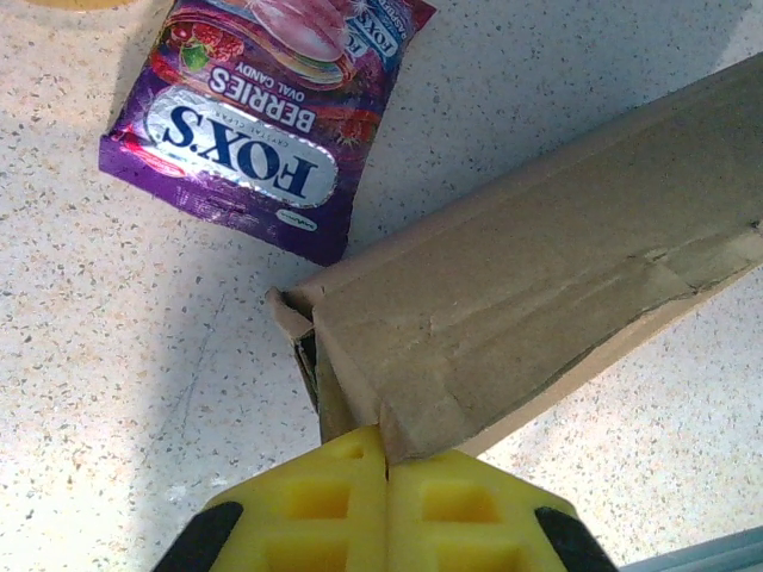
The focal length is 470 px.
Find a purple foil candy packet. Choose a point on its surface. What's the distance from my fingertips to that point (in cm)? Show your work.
Where the fingertips would meet: pixel (387, 455), depth ≈ 9.3 cm
Purple foil candy packet: pixel (256, 119), depth ≈ 23.3 cm
Forward = object depth - fingertip depth = 23.3 - 9.3 = 14.0 cm
Right of the fingertips ≈ -6.4 cm
Down from the fingertips ≈ -11.8 cm
Total distance = √(forward² + right² + down²) = √(14.0² + (-6.4)² + (-11.8)²) = 19.4 cm
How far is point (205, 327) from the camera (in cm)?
26.6
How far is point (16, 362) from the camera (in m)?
0.24
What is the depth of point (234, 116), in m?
0.23
